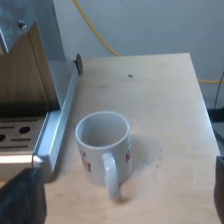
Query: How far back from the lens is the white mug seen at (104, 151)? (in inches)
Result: 16 inches from the camera.
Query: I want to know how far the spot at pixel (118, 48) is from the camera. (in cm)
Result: That's 121 centimetres.
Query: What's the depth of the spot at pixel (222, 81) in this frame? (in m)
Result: About 1.26 metres from the camera.
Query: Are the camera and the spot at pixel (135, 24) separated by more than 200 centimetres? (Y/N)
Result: N
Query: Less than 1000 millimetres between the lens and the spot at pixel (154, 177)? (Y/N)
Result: Y
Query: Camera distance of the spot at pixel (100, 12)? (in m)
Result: Roughly 1.12 metres from the viewpoint.
